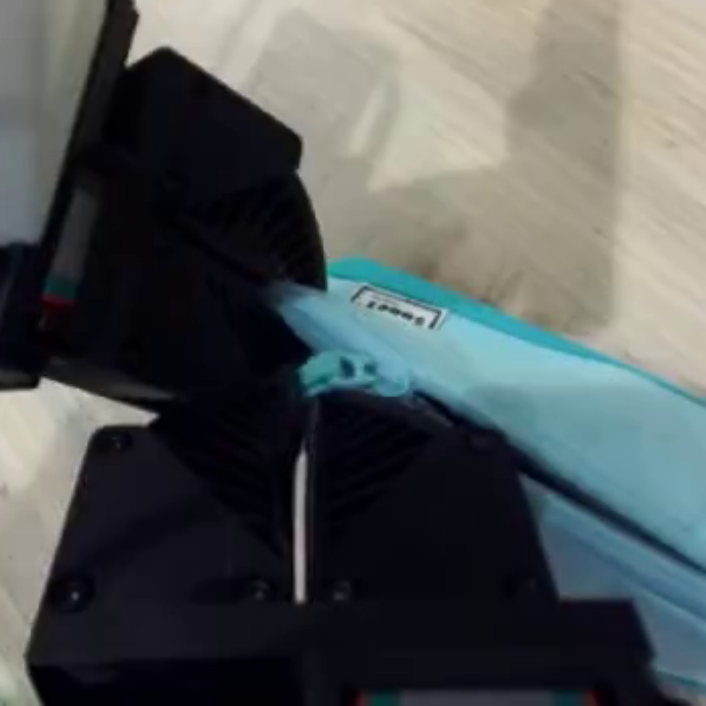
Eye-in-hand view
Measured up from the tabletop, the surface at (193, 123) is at 14.1 cm.
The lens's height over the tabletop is 30.1 cm.
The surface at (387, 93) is 0.0 cm above the tabletop.
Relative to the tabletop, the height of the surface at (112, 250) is 17.2 cm.
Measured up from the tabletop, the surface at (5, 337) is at 19.2 cm.
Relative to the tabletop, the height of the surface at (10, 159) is 21.4 cm.
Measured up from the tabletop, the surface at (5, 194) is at 20.6 cm.
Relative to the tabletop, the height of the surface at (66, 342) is 18.0 cm.
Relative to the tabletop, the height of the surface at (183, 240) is 14.0 cm.
